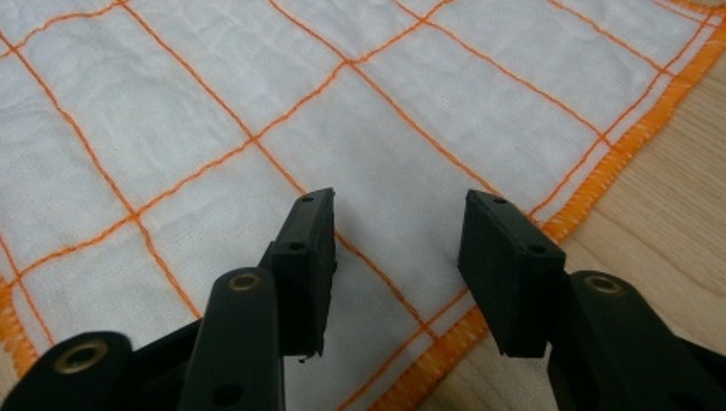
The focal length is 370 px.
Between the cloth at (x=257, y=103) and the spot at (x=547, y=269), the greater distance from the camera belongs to the cloth at (x=257, y=103).
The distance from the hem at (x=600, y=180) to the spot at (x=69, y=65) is 7.8 inches.
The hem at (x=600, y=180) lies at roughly 4.8 inches from the camera.
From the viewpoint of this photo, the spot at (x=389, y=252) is 4.4 inches away.
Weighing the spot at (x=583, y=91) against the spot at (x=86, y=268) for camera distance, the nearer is the spot at (x=86, y=268).
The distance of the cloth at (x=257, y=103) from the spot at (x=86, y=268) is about 2.9 inches.
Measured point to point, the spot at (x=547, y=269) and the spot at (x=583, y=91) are 4.0 inches apart.
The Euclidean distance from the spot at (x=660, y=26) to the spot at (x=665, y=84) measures 1.3 inches.
